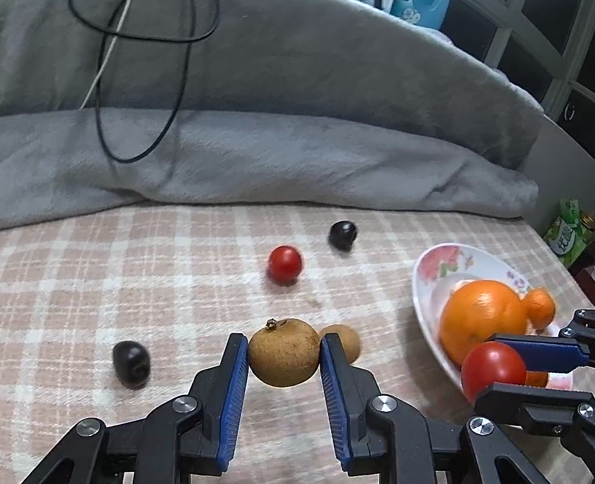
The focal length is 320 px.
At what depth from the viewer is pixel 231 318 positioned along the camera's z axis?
0.196 meters

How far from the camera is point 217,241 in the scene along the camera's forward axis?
0.242 m

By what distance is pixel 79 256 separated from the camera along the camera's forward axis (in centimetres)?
19.2

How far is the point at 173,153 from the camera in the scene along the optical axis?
24.3 centimetres

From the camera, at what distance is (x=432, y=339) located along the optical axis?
7.25 inches

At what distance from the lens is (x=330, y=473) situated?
0.135 meters

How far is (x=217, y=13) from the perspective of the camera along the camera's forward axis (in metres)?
0.199

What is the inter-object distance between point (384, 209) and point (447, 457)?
0.993 feet

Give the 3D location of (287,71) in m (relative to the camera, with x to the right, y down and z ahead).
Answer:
(-0.008, -0.158, 0.269)

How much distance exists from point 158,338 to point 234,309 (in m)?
0.053

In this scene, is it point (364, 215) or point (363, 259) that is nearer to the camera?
point (363, 259)

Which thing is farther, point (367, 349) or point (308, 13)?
point (308, 13)

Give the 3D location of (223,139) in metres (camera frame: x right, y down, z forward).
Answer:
(-0.060, -0.084, 0.252)

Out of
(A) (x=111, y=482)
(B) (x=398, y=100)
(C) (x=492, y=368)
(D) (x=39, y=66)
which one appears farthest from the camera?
(B) (x=398, y=100)

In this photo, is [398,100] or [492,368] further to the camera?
[398,100]

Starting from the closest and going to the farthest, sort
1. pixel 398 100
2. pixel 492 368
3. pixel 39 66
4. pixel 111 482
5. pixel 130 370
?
pixel 111 482 < pixel 492 368 < pixel 130 370 < pixel 39 66 < pixel 398 100

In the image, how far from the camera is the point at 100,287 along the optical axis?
7.10 inches

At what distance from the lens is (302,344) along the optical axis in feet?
0.360

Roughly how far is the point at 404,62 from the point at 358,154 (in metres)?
0.118

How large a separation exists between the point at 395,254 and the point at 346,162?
0.100 meters

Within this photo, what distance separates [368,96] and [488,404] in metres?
0.303

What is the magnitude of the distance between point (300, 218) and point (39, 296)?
22.4 cm

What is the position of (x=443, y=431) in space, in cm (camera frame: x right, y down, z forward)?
(4.0, 5.0, 6.9)
